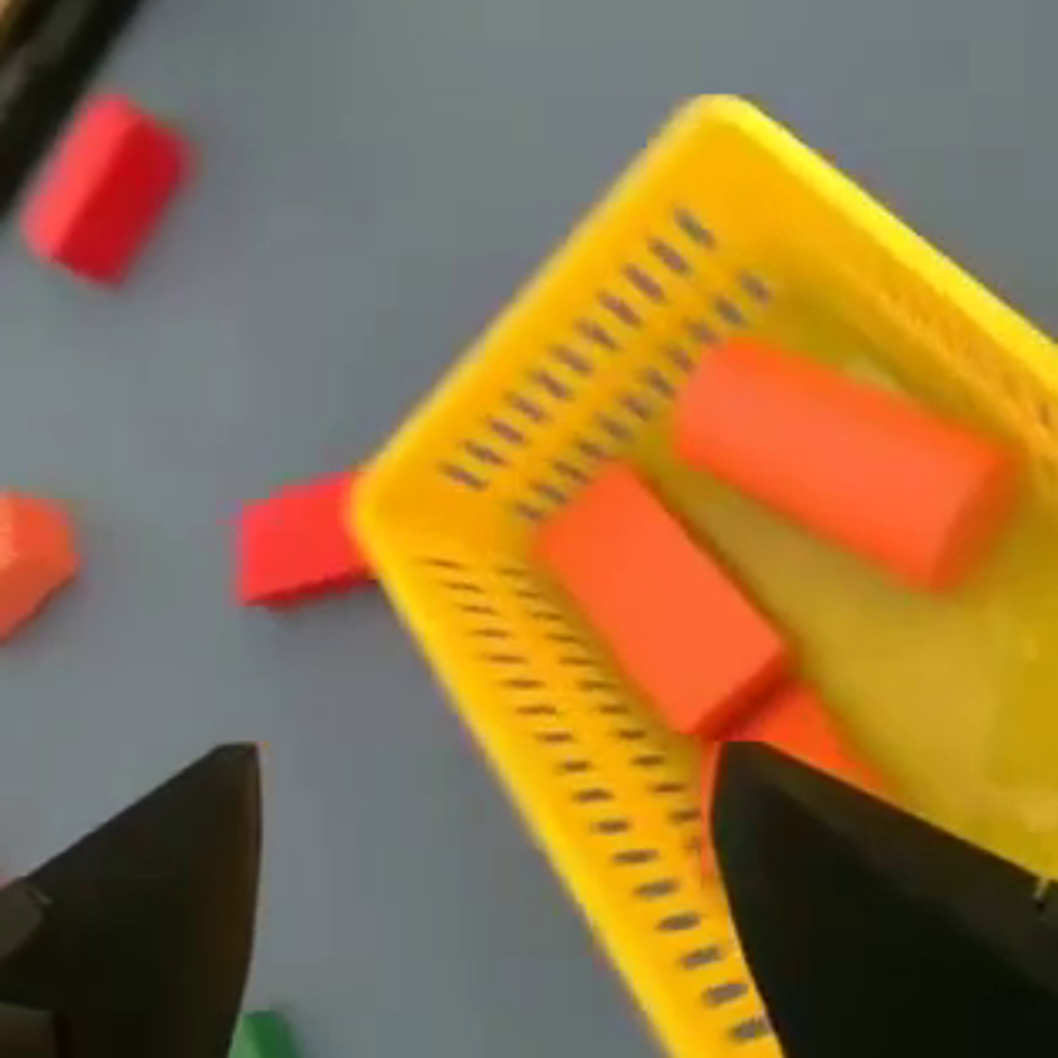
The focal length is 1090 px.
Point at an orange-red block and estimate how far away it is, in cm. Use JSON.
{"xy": [702, 658], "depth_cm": 22.4}
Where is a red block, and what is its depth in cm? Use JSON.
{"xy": [112, 183], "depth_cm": 39.4}
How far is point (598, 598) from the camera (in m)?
0.242
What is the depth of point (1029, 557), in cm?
20.3
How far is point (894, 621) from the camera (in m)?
0.218
